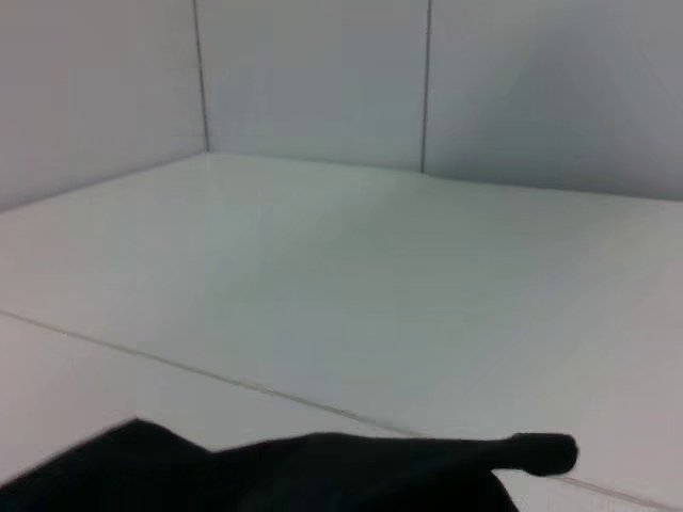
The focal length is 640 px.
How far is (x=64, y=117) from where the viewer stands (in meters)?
0.896

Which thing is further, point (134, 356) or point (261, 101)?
point (261, 101)

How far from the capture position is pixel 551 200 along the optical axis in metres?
0.853

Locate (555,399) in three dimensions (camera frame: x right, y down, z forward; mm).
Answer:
(132, 90, 413)

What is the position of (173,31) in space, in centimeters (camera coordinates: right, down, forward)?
(-27.3, -35.4, 102.0)

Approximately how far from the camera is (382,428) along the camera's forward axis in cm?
38.8

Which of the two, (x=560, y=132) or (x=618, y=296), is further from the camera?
(x=560, y=132)

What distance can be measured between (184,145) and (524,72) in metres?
0.561

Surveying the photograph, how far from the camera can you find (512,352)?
470 millimetres

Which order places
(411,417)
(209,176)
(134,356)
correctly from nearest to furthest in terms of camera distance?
(411,417) → (134,356) → (209,176)

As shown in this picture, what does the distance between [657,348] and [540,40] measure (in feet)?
1.651

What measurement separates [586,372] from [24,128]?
756 mm

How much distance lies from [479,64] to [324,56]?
24.1 cm

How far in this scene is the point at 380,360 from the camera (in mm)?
464

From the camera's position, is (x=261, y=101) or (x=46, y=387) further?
(x=261, y=101)

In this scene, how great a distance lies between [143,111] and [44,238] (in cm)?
33.2

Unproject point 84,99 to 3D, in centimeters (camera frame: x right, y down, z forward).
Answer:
(-37.0, -22.2, 91.7)

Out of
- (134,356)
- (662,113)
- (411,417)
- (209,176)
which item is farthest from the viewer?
(209,176)

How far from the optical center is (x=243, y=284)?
1.983 ft

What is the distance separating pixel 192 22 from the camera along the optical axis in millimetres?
1047

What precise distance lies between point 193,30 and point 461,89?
45.3 centimetres

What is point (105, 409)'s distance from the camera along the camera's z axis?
0.414 meters

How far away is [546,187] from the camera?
2.958ft
